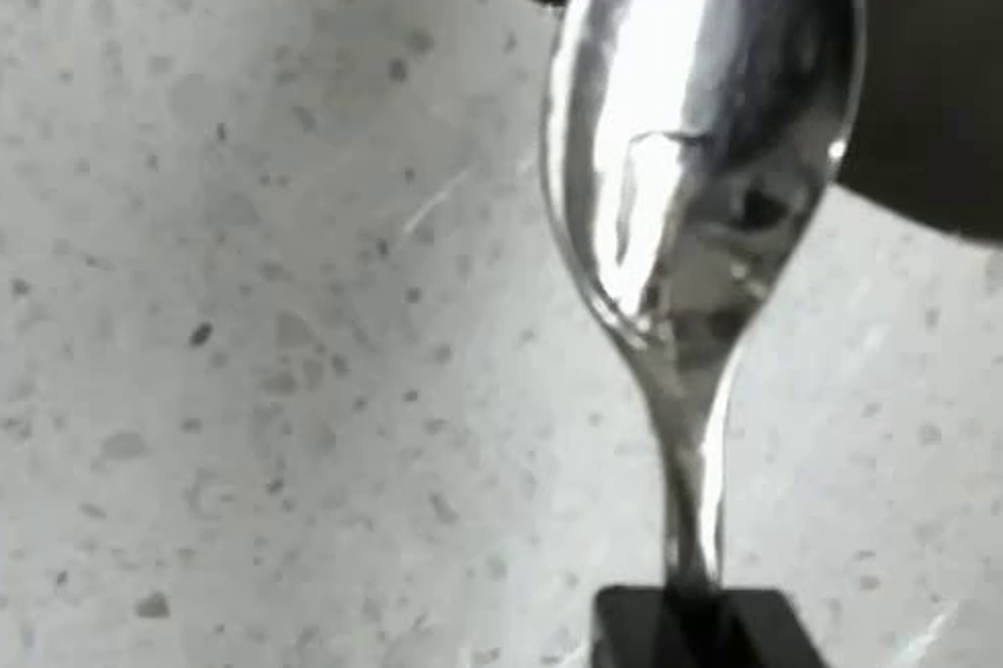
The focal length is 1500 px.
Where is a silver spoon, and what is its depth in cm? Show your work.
Location: (707, 44)
Endpoints: (542, 152), (802, 227)
Size in the image = sqrt((802 - 542)^2 + (227 - 152)^2) = 271 px
Real size ≈ 2.9 cm
Distance from the camera = focal length * real size / size in the image = 1500 * 2.9 / 271 = 16.1 cm
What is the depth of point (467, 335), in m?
0.187
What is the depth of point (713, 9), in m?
0.152
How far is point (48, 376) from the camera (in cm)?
17.6
